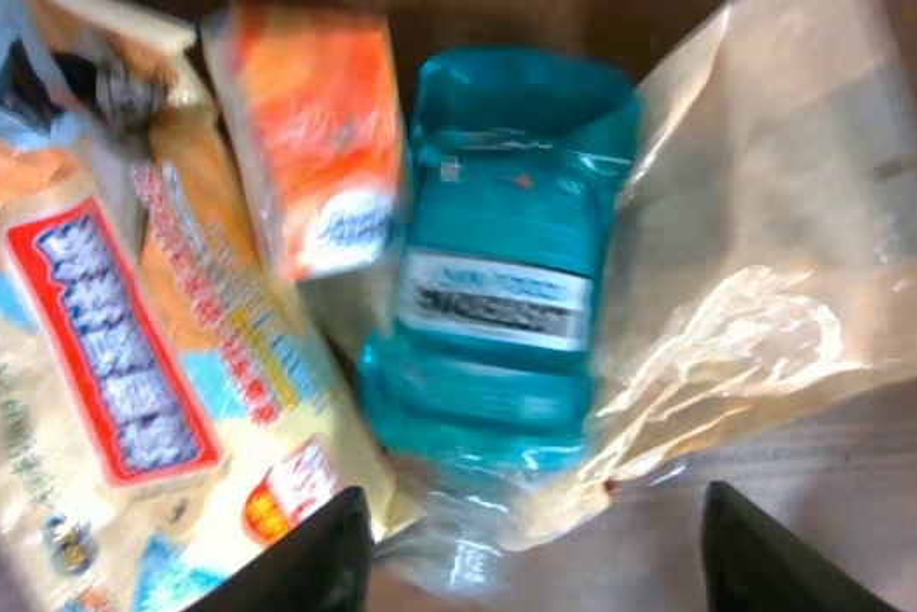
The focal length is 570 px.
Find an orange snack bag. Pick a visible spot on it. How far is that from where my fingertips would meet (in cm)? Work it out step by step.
Where the fingertips would meet: pixel (533, 515), depth ≈ 9.5 cm
Orange snack bag: pixel (300, 58), depth ≈ 15.4 cm
Forward = object depth - fingertip depth = 15.4 - 9.5 = 5.9 cm
Right of the fingertips ≈ -6.4 cm
Down from the fingertips ≈ -10.4 cm
Total distance = sqrt(forward^2 + right^2 + down^2) = sqrt(5.9^2 + (-6.4)^2 + (-10.4)^2) = 13.6 cm
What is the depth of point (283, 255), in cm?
16.7
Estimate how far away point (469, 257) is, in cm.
18.1
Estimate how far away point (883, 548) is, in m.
0.323
